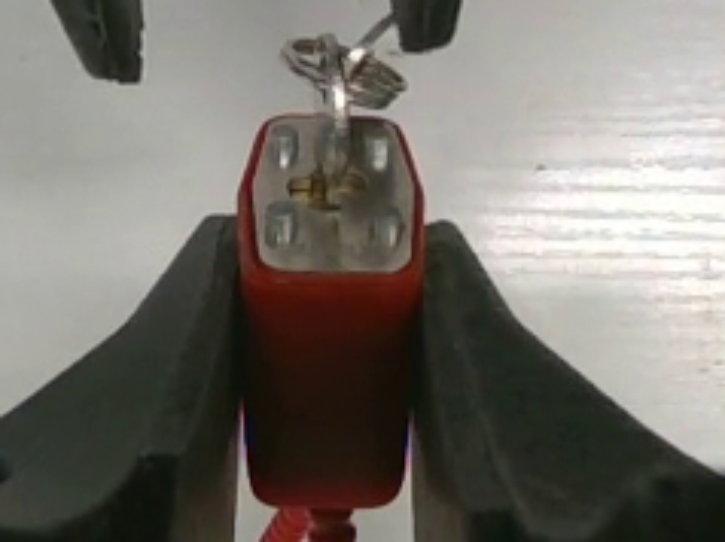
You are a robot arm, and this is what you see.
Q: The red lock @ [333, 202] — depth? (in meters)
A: 0.122
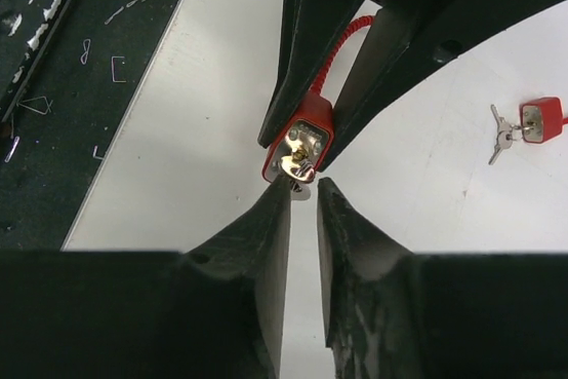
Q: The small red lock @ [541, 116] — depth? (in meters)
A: 0.321
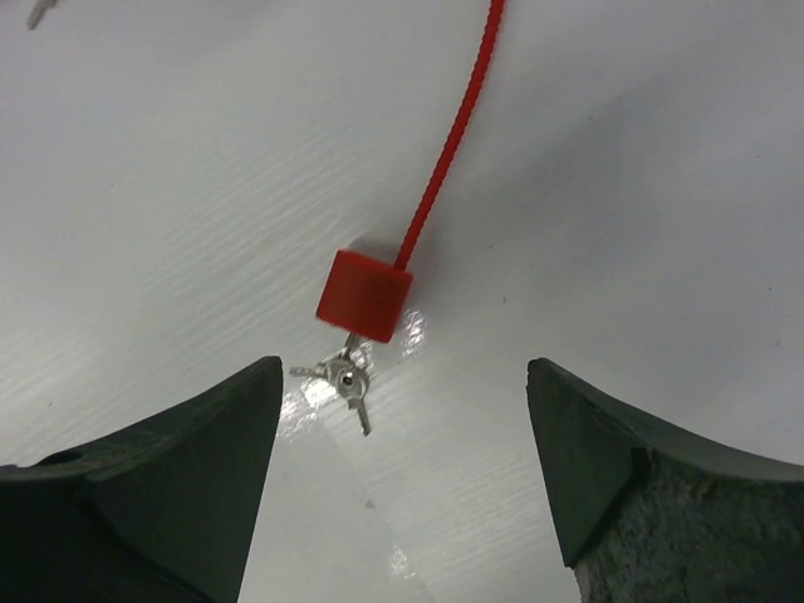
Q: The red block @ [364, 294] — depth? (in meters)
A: 0.202
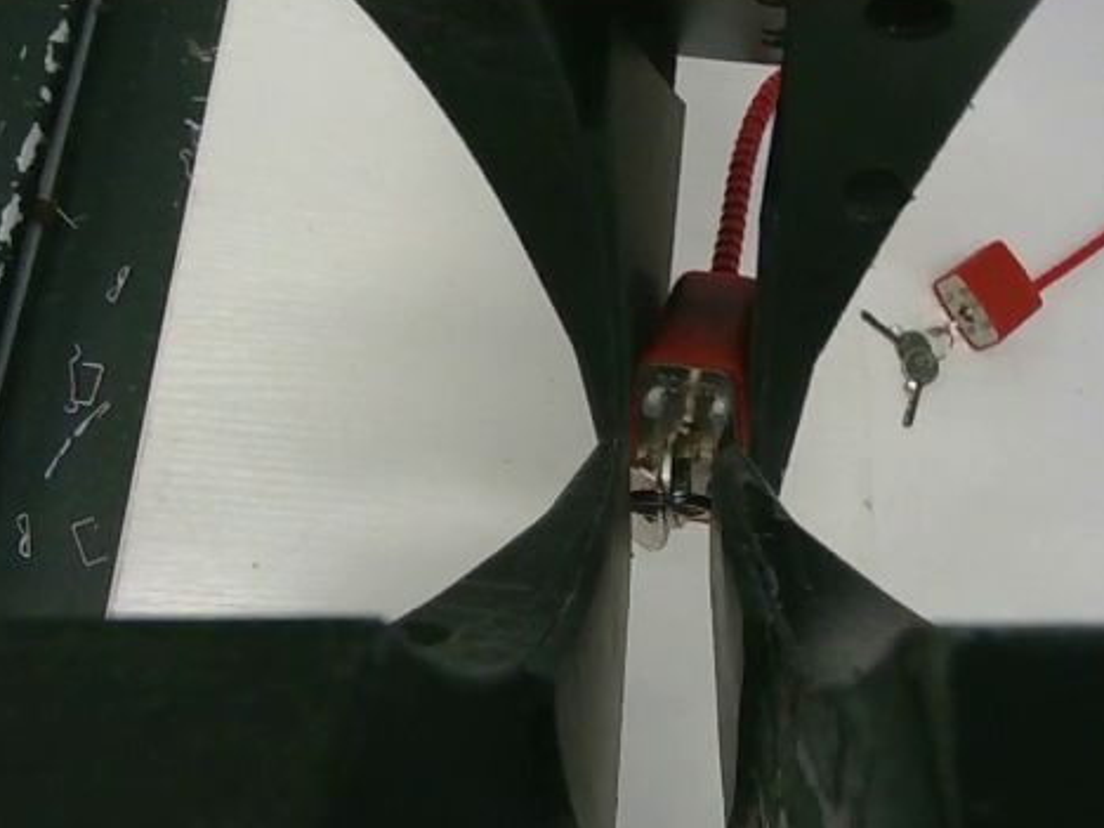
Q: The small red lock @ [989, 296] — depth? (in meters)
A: 0.360
